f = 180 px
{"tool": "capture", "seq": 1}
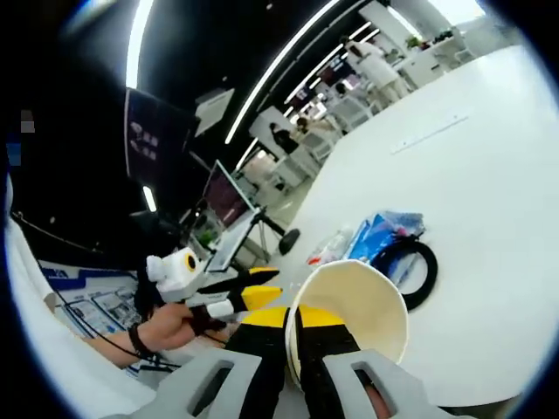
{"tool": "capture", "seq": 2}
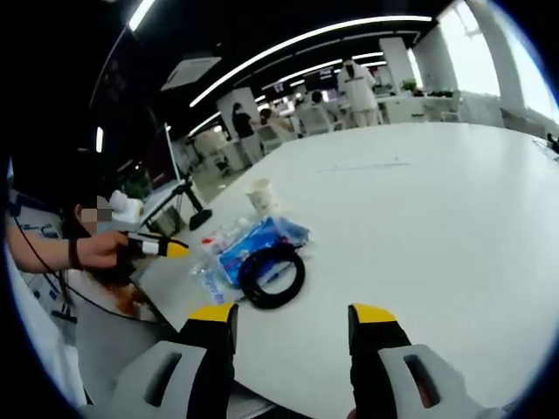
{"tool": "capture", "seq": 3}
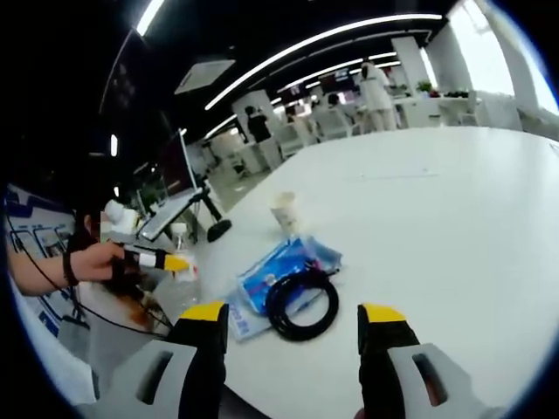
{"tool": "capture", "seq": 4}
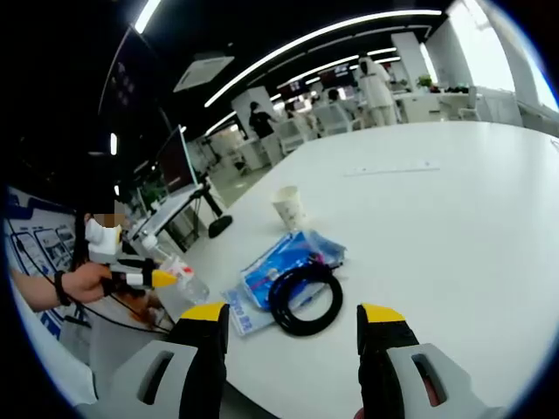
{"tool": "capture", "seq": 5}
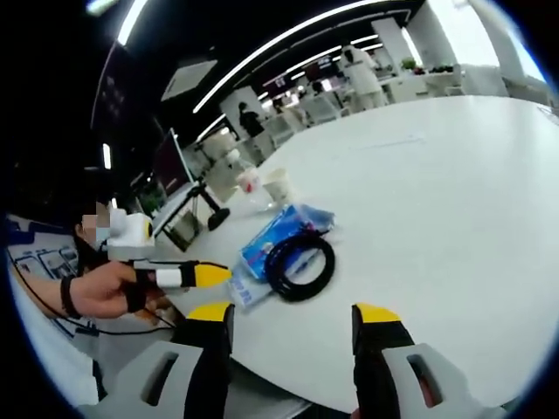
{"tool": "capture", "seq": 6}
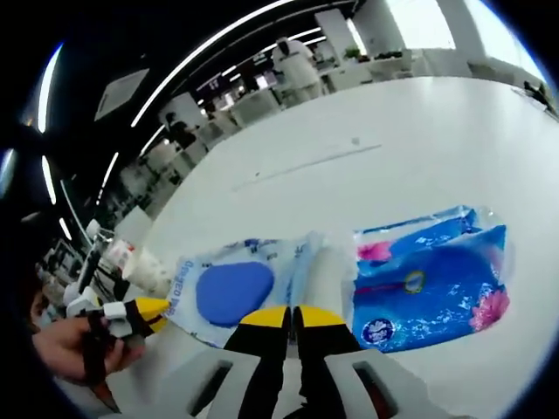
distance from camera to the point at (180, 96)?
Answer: around 3.34m
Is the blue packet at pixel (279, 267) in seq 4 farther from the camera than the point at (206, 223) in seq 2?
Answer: no
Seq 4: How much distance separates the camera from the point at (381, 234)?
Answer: around 0.30m
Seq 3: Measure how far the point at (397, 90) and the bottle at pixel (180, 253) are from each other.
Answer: around 5.62m
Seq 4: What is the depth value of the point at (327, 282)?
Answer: around 0.26m
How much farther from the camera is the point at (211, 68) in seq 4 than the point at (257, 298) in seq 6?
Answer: 1.92m
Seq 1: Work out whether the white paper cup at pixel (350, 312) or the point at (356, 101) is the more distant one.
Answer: the point at (356, 101)
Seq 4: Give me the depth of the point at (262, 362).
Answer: around 0.19m
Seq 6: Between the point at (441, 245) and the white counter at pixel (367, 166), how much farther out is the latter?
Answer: around 0.14m
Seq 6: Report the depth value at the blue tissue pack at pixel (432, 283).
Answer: around 0.10m
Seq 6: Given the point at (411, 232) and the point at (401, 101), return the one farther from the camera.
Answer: the point at (401, 101)
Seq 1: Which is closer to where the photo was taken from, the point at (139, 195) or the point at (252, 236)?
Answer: the point at (252, 236)
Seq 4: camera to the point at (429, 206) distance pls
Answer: around 0.28m
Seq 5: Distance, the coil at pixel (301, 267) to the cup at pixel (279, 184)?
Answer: around 0.19m
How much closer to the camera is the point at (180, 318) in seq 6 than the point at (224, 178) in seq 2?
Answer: 3.92m
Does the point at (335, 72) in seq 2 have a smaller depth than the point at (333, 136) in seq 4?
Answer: no
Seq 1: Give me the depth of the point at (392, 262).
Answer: around 0.24m
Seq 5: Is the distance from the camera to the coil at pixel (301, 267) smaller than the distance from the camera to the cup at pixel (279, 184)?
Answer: yes
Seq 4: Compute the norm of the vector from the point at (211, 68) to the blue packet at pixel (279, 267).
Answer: around 3.34m
